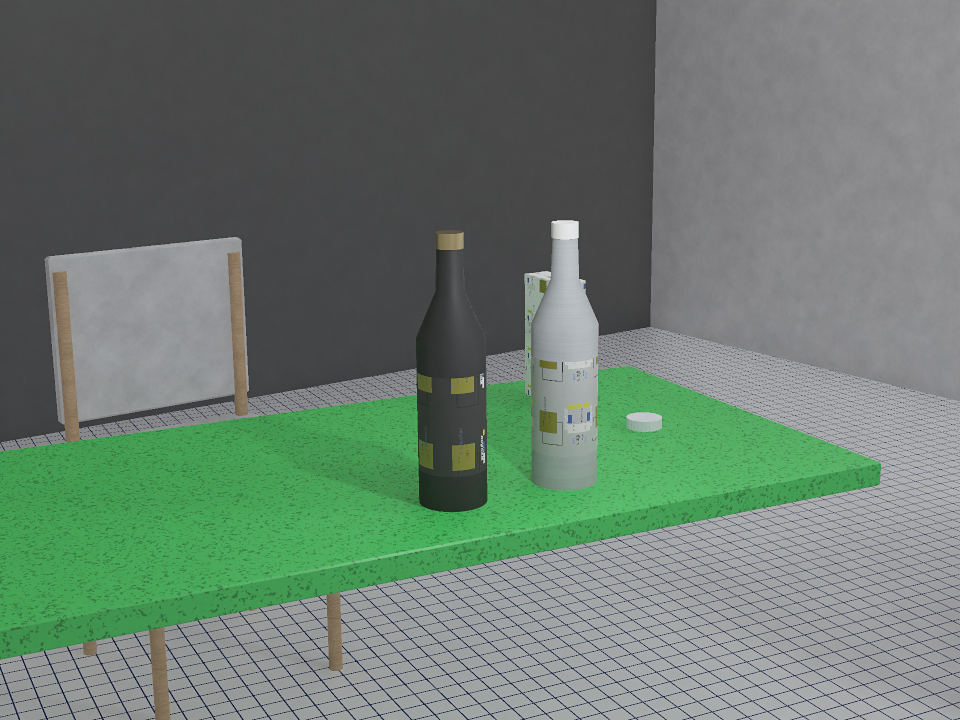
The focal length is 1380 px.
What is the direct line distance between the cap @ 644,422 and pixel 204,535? around 2.0 ft
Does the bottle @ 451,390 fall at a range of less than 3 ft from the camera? no
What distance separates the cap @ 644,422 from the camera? around 5.9 ft
